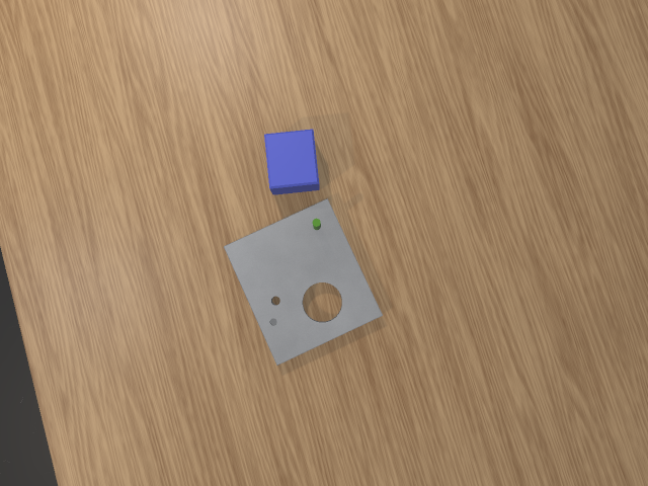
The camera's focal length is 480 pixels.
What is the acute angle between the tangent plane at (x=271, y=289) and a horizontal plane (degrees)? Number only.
0

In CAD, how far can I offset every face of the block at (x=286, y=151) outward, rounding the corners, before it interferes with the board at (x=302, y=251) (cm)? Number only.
0.9

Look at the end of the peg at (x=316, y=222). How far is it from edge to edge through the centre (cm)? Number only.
0.6

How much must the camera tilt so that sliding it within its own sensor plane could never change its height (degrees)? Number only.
5

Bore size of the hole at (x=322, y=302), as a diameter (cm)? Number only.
3.0

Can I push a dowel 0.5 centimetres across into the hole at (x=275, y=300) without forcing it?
yes

